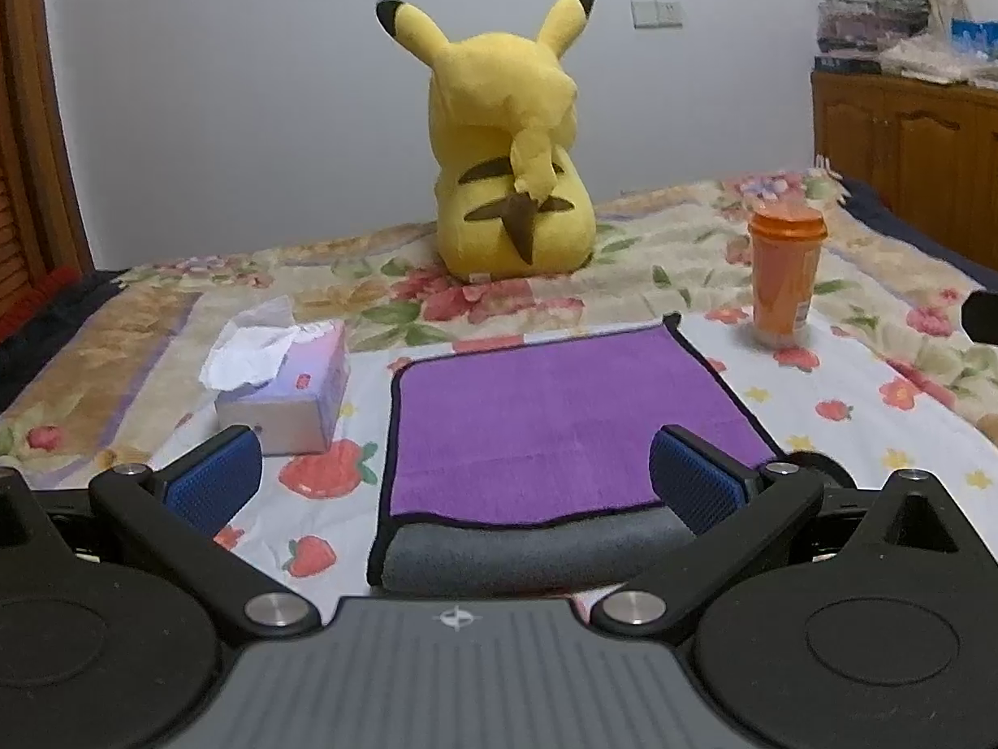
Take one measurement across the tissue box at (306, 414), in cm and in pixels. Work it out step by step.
True size ≈ 7.5 cm
Edge pixels: (278, 371), (328, 446)
Size in pixels = √((328 - 278)² + (446 - 371)²) = 90 px
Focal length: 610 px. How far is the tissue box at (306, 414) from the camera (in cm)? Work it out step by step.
Depth = focal length · true size / size in pixels = 610 · 7.5 / 90 = 50.8 cm
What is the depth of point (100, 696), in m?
0.039
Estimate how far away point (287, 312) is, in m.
0.574
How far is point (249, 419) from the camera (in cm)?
46.9
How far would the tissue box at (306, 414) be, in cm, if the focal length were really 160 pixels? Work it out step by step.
Depth = focal length · true size / size in pixels = 160 · 7.5 / 90 = 13.3 cm
